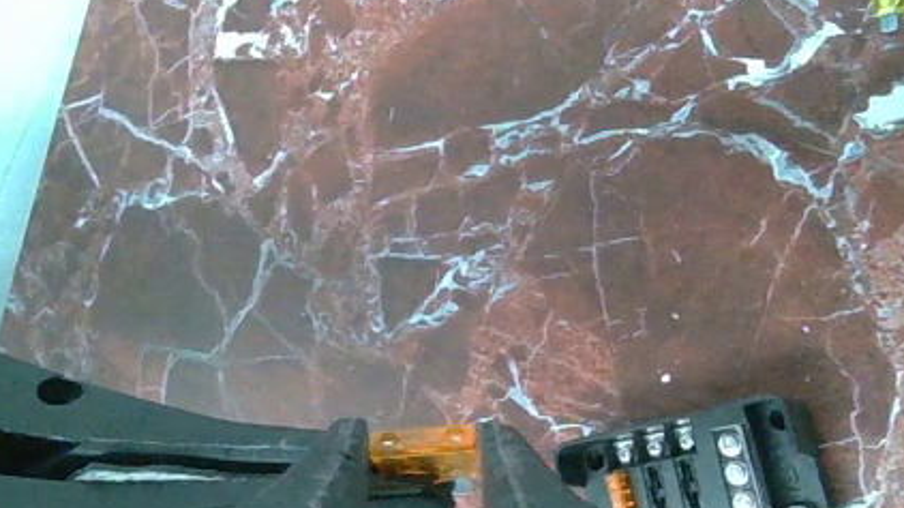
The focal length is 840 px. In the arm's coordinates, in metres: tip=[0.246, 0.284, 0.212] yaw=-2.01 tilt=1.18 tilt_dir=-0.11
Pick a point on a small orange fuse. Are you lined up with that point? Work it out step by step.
Small orange fuse: at (431, 453)
Where the gripper would land, going straight down: (401, 439)
Offset right in the image ≈ 0.006 m
Offset up in the image ≈ -0.003 m
Image right, in the arm's axes = (cos(yaw), sin(yaw)) = (cos(-2.01), sin(-2.01)) = (-0.425, -0.905)
Image up, in the arm's axes = (-sin(yaw), cos(yaw)) = (0.905, -0.425)
Move = offset right × image right + offset up × image up = 0.006 × (-0.425, -0.905) + (-0.003) × (0.905, -0.425) = (-0.005, -0.004) m
Target = tip + move = (0.246, 0.284) + (-0.005, -0.004) = (0.241, 0.280) m
Length of the move = √((-0.005)² + (-0.004)²) = 0.006 m
Lined up (within 0.02 m)? 0.006 < 0.02, so yes
